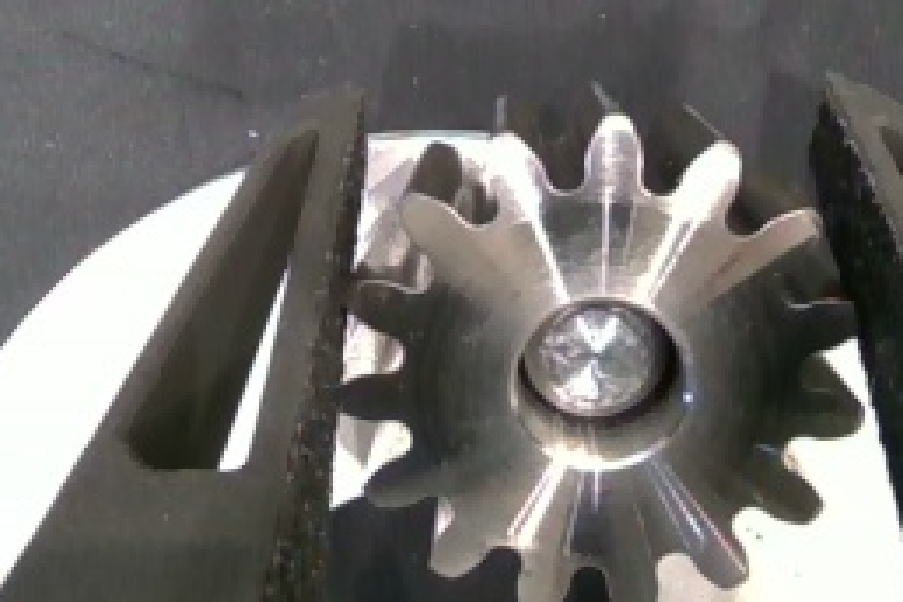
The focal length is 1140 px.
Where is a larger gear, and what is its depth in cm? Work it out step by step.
Position in the image: (596, 376)
Edge pixels: (594, 563), (610, 116)
Size in the image = sqrt((610 - 594)^2 + (563 - 116)^2) = 447 px
Physical size: about 4.4 cm
Distance = focal length * physical size / size in the image = 1140 * 4.4 / 447 = 11.2 cm
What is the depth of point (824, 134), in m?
0.116
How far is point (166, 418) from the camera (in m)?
0.083
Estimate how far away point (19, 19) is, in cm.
14.2
